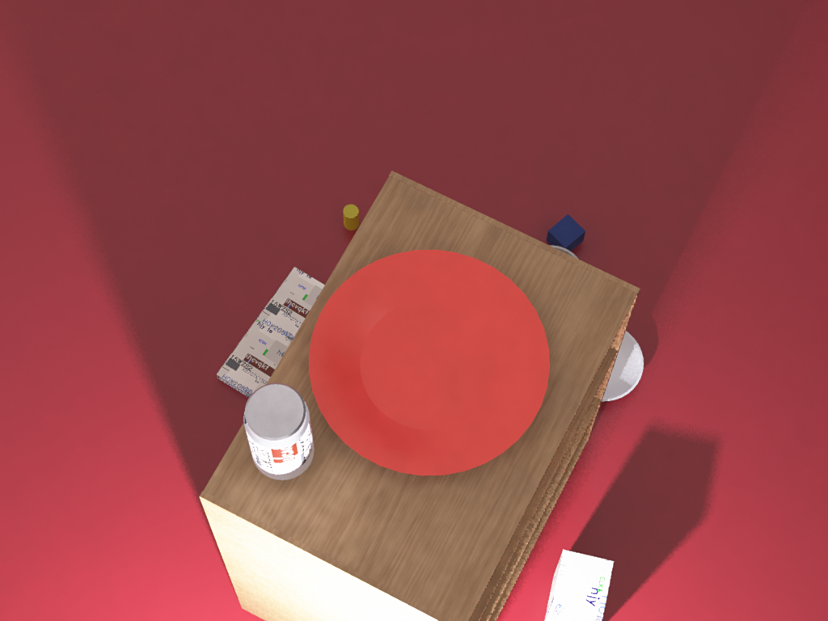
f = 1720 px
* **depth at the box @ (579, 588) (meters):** 2.08
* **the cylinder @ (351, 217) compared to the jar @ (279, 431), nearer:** jar
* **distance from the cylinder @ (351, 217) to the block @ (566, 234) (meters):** 0.30
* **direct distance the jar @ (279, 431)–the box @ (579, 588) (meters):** 0.61
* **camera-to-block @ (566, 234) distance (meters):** 2.36
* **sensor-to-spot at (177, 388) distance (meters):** 2.31
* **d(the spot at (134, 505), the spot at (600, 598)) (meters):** 0.62
